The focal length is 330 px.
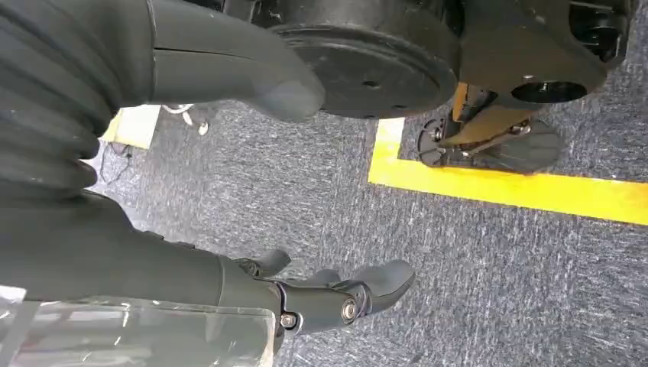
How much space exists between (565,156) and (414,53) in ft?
1.808

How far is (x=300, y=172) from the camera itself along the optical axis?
89.6 cm

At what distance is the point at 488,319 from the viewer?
583 millimetres

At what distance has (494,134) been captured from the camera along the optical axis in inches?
16.88

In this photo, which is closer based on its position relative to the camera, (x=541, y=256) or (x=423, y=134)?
(x=541, y=256)

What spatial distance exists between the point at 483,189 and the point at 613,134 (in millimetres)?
208

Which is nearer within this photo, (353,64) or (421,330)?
(353,64)

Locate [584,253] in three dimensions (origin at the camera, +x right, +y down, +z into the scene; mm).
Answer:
(411, 107, 518)

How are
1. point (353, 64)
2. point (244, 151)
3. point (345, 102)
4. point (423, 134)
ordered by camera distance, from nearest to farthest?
point (353, 64), point (345, 102), point (423, 134), point (244, 151)

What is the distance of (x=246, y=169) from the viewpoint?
1.029 metres

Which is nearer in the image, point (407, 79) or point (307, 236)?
point (407, 79)

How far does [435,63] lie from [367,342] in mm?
692

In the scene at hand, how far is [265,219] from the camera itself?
950 millimetres

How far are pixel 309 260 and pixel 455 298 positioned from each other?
35.9cm

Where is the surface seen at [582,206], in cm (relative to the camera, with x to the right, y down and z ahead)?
(41.5, 3.4, 52.7)

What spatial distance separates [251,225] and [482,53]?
86.3 cm

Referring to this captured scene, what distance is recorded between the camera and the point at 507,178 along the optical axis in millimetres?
598

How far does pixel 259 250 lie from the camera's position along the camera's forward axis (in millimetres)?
947

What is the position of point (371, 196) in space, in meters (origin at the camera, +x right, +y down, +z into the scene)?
(0.107, 0.023, 0.757)

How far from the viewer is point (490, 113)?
34.2cm

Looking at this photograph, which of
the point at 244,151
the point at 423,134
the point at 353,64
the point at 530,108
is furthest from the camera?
the point at 244,151

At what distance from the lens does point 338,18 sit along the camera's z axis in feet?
0.426

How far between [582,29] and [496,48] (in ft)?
0.233
